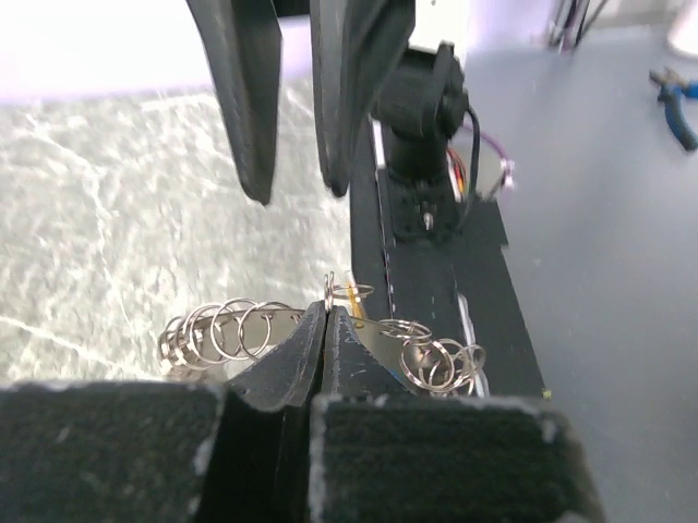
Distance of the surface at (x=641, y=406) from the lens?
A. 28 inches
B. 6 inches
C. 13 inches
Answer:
C. 13 inches
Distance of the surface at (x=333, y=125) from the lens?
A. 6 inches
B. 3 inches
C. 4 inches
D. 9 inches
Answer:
C. 4 inches
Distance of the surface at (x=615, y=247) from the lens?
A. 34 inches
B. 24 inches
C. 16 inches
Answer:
C. 16 inches
